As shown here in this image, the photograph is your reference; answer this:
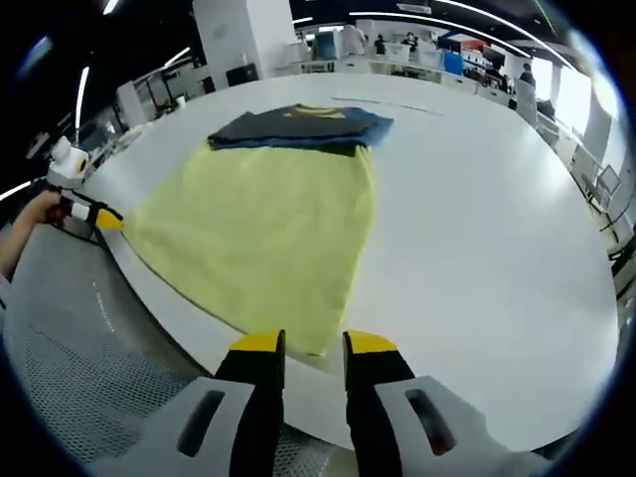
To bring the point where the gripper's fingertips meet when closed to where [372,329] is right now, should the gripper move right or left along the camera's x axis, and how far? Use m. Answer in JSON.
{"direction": "right", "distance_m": 0.027}

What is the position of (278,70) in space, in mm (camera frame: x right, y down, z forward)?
(-495, -2378, 2212)

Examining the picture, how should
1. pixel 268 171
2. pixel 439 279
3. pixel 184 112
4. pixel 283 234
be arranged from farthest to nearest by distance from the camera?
1. pixel 184 112
2. pixel 268 171
3. pixel 283 234
4. pixel 439 279

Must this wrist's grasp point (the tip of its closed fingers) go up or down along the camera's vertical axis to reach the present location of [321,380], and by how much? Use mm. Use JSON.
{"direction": "down", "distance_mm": 31}

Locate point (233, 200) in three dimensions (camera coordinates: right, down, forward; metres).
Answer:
(-0.094, -0.046, 0.230)

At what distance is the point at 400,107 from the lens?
15.18 inches

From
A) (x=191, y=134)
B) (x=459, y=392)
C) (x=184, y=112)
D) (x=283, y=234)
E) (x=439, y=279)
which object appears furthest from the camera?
(x=184, y=112)

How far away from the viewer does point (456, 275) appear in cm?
13.6

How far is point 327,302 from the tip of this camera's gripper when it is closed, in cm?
1.7

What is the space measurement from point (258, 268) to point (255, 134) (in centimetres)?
27.9

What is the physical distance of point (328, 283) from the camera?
0.15 meters

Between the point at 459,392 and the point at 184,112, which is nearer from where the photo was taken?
the point at 459,392

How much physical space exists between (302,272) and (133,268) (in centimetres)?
21.9

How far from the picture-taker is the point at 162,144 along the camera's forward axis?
508 mm

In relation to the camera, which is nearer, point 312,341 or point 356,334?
point 356,334

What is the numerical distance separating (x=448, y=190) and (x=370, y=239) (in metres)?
0.12

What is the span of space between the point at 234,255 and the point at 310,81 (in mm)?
835

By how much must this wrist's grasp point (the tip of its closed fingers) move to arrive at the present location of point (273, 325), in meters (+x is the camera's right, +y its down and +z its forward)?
(-0.039, 0.003, 0.007)

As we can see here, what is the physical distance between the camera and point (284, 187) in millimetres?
229

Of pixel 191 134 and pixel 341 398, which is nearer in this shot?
pixel 341 398

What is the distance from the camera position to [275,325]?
13.4cm

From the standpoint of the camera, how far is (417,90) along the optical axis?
512 mm

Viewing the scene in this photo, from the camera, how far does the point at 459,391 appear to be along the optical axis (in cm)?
8.4

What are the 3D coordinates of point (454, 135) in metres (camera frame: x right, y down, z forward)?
(0.255, -0.189, 0.285)

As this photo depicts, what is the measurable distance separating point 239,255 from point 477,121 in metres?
0.58

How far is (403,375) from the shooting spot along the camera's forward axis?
0.06 meters

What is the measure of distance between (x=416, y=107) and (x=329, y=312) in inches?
19.66
